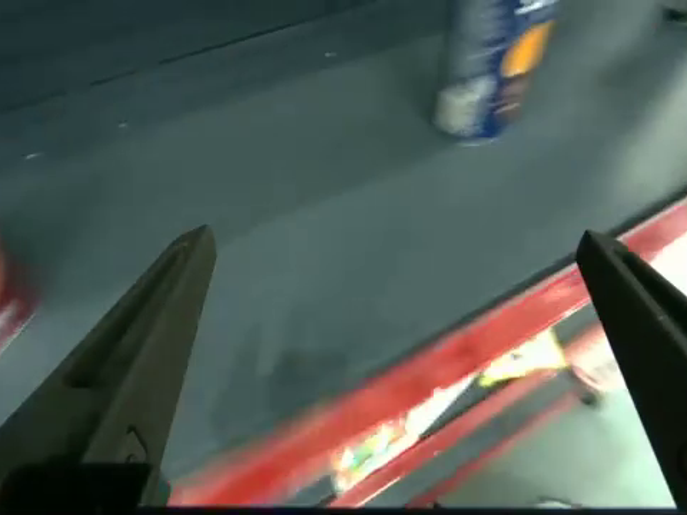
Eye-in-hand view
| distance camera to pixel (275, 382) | 10.8 in. |
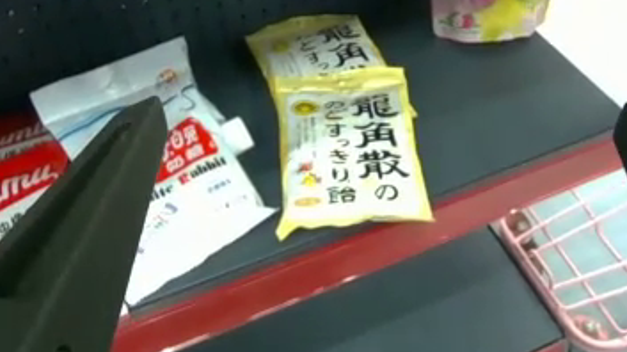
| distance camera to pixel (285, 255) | 19.1 in. |
